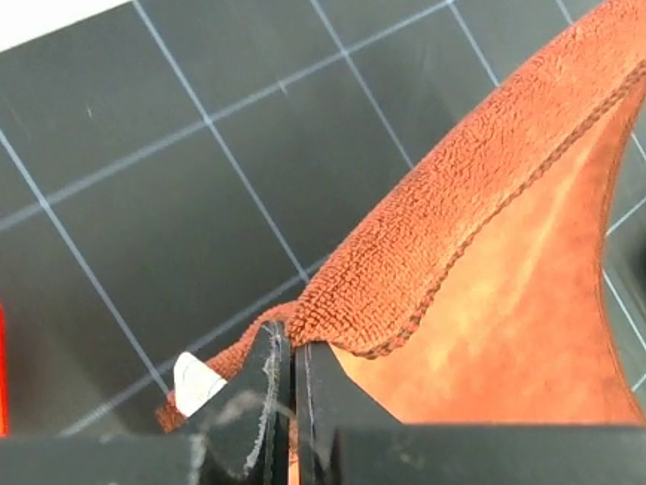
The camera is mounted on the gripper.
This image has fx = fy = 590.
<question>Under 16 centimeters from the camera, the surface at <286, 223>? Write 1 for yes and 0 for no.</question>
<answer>0</answer>
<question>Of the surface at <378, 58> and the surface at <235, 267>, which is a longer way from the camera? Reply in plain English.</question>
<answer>The surface at <378, 58> is more distant.</answer>
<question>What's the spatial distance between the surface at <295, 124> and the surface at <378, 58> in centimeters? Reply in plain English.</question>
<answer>It comes to 8.3 centimeters.</answer>
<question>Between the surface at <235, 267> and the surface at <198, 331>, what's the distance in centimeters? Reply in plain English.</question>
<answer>About 4.3 centimeters.</answer>
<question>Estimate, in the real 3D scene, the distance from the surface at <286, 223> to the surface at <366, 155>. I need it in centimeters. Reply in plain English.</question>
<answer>Roughly 7.6 centimeters.</answer>
